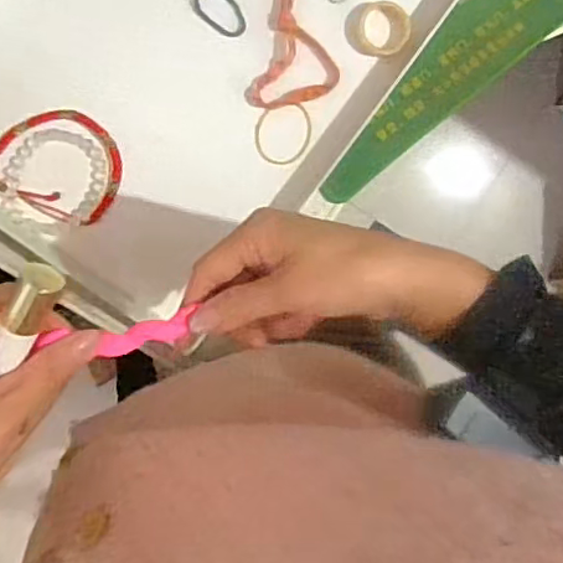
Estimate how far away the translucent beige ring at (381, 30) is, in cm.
48.6
